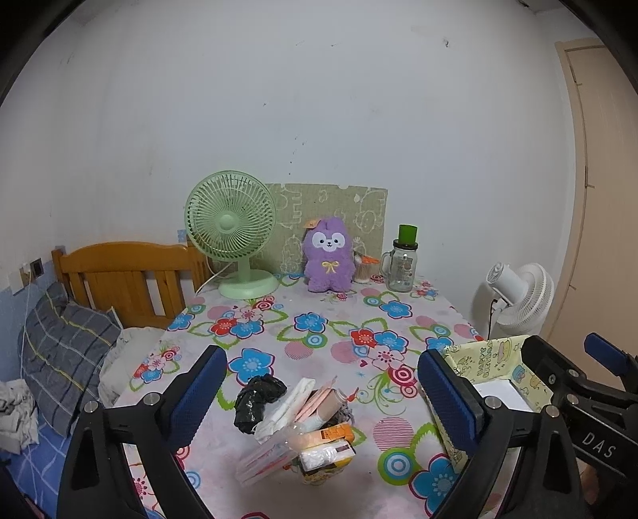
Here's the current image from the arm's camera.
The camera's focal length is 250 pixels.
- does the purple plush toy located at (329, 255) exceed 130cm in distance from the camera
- No
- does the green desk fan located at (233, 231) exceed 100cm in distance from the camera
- No
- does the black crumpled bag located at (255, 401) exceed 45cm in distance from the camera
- No
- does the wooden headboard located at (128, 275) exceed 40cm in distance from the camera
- Yes
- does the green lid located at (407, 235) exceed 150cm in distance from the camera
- No
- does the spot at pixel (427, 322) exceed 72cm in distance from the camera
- No
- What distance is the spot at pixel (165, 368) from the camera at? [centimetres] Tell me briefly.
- In camera coordinates, the spot at pixel (165, 368) has a depth of 35.7cm.
